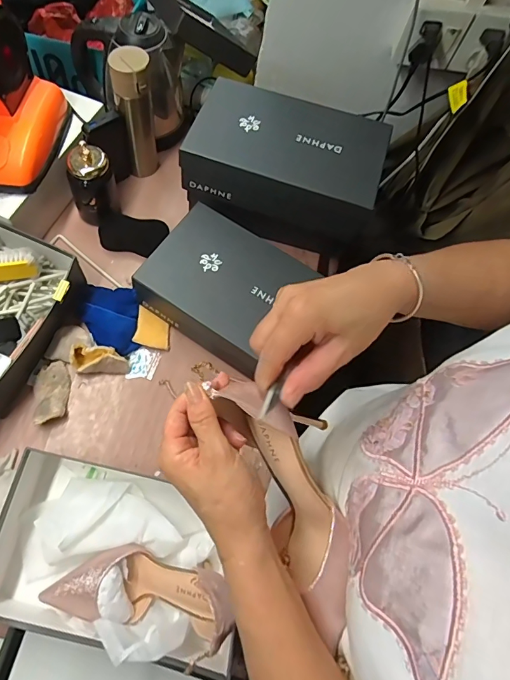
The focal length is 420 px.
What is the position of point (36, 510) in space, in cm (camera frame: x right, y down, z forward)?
(-29.7, 22.3, 55.8)

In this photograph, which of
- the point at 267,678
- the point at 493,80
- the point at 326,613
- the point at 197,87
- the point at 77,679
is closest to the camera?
the point at 267,678

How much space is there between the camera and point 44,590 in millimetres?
540

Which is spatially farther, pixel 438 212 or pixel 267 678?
pixel 438 212

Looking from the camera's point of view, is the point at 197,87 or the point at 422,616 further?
the point at 197,87

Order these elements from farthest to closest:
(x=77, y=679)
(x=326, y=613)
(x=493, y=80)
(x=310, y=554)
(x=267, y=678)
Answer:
(x=493, y=80)
(x=77, y=679)
(x=310, y=554)
(x=326, y=613)
(x=267, y=678)

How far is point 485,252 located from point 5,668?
70.6cm

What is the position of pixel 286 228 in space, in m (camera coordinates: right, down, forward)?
(0.048, -0.194, 0.698)

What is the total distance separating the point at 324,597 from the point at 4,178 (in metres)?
0.66

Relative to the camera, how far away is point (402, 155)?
0.81m

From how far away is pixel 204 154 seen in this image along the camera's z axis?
0.59 meters

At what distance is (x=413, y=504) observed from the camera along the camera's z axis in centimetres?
28.3

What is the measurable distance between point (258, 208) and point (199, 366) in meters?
0.28

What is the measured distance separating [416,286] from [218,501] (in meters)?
0.22

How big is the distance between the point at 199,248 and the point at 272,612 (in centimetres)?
46.5

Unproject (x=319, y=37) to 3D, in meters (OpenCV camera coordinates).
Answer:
(0.105, -0.506, 0.651)

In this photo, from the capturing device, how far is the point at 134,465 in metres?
0.62

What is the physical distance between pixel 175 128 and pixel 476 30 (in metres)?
0.53

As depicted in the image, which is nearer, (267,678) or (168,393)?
(267,678)

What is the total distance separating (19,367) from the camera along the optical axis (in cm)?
61.1

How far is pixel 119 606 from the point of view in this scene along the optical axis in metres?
0.51

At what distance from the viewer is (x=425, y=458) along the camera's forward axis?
0.964 ft

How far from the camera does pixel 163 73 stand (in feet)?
2.23
